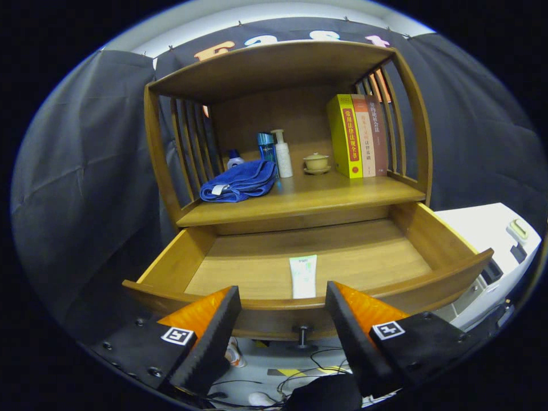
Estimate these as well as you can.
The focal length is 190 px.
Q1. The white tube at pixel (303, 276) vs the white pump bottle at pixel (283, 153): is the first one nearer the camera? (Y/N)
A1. Y

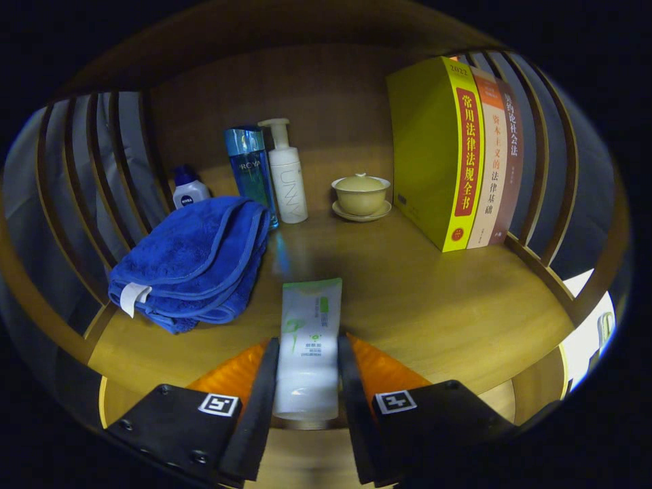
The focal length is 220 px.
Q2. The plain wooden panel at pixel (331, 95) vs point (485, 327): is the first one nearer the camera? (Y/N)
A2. N

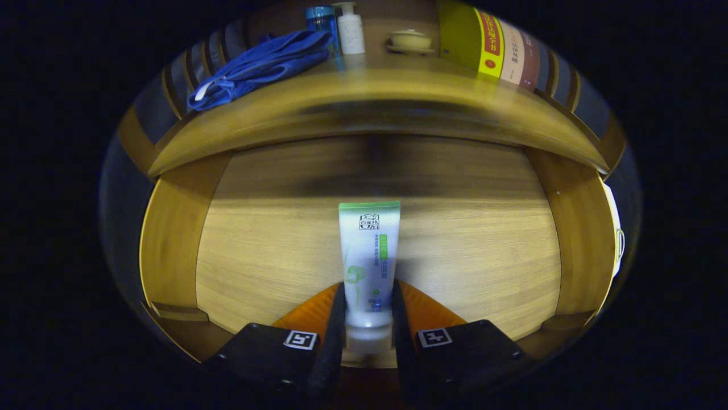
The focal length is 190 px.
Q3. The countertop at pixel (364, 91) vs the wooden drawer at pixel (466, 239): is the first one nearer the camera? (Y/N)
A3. Y

